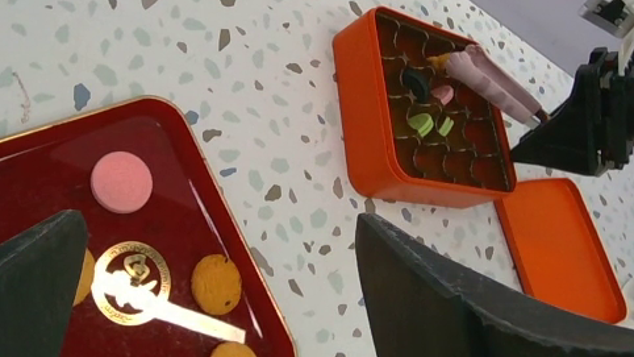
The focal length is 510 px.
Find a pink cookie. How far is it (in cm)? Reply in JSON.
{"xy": [122, 181], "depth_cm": 36.4}
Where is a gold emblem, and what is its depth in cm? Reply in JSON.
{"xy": [132, 274], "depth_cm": 35.1}
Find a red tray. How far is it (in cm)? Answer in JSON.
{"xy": [29, 175], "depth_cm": 34.0}
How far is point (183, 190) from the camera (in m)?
0.40
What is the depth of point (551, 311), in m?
0.08
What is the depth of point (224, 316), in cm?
37.5
